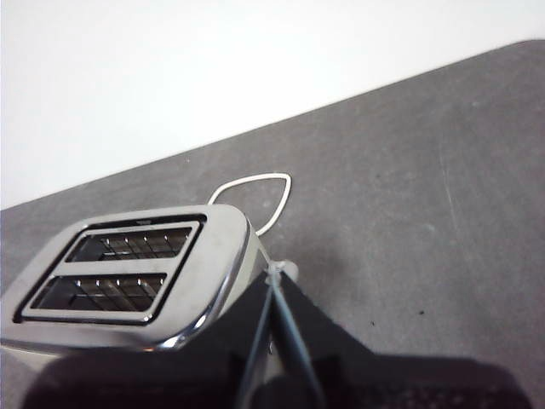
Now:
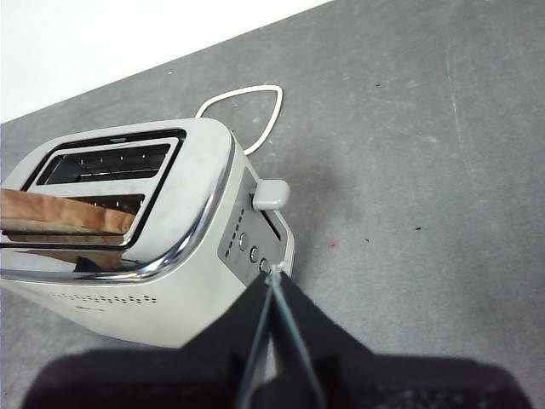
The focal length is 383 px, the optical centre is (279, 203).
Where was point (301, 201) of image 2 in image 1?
[307, 282]
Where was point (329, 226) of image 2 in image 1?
[335, 308]
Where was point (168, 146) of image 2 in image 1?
[189, 229]
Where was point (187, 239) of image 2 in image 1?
[204, 316]
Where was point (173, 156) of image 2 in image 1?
[194, 238]
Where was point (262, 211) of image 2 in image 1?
hidden
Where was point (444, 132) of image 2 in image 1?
[441, 220]
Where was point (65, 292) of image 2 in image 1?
hidden
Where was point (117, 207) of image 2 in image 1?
[138, 285]
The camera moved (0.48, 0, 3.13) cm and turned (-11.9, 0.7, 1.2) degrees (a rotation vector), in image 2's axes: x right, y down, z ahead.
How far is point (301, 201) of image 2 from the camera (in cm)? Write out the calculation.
Same point in image 1: (307, 282)
Lens distortion: small
Corrected for the turn = (307, 282) rotated by (11.9, -0.7, -1.2) degrees = (303, 201)
Shift in x = 303 - 301 = 2 px, too small to triangulate
Estimated depth ≈ 46.4 cm
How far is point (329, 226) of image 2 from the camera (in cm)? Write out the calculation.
Same point in image 1: (335, 308)
Lens distortion: small
Corrected for the turn = (335, 308) rotated by (11.9, -0.7, -1.2) degrees = (330, 225)
Shift in x = 330 - 329 = 1 px, too small to triangulate
Estimated depth ≈ 43.0 cm
